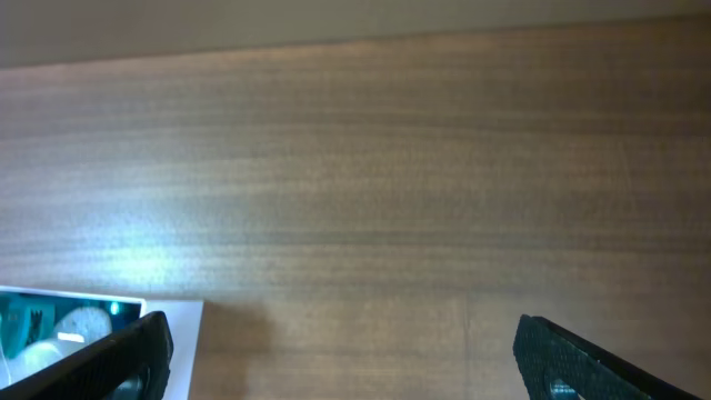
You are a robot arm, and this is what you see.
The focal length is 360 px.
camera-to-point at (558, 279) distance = 33.1 centimeters
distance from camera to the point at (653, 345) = 31.1 centimeters
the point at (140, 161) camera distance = 39.4 centimeters
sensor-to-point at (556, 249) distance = 33.8 centimeters
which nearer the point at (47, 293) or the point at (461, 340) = The point at (47, 293)
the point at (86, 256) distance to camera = 36.9 centimeters
